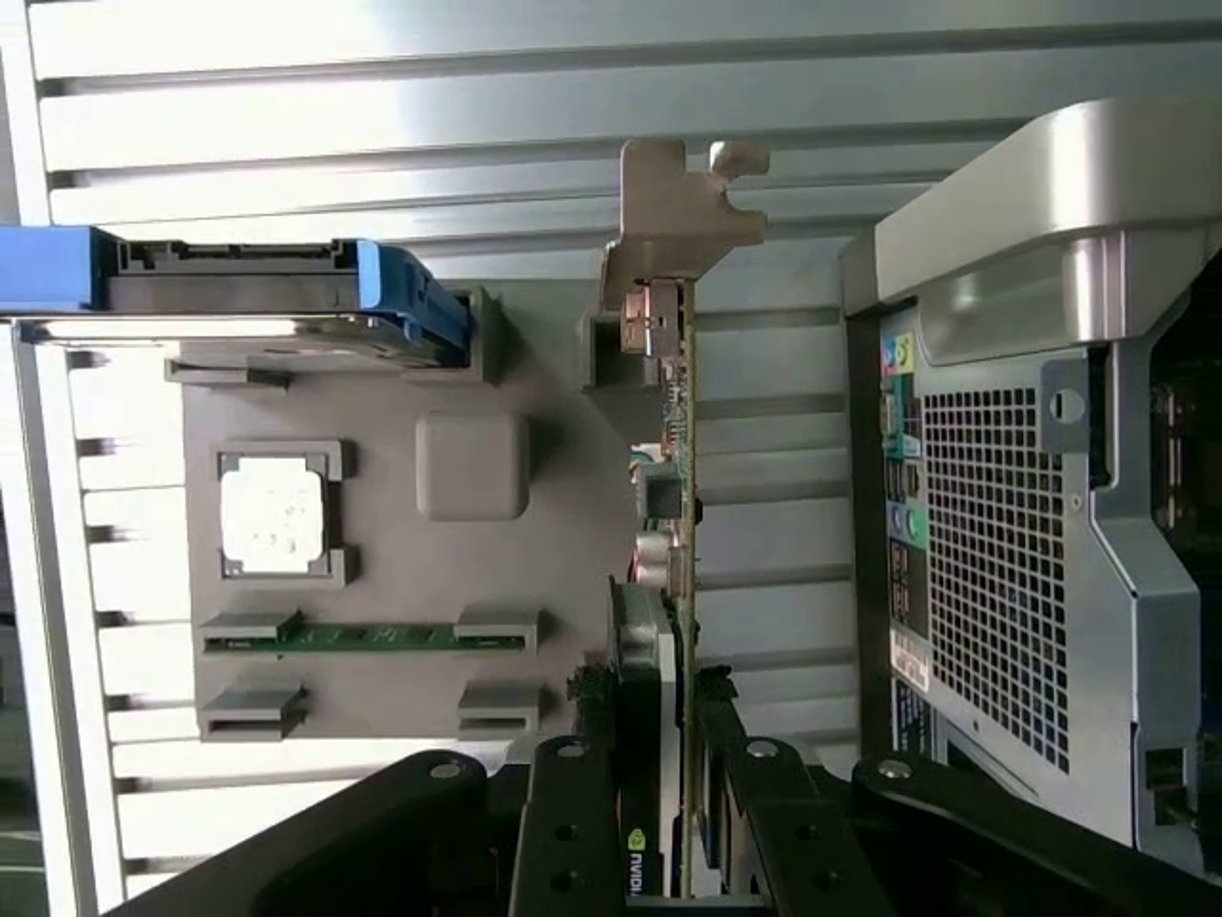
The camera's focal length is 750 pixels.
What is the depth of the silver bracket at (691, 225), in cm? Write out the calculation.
Actual span ~ 2.6 cm
Endpoints: (619, 223), (766, 228)
Apparent span = sqrt((766 - 619)**2 + (228 - 223)**2) = 147 px
Depth = focal length * actual span / apparent span = 750 * 2.6 / 147 = 13.3 cm
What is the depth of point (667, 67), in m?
0.33
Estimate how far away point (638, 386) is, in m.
0.33
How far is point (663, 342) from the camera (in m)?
0.15
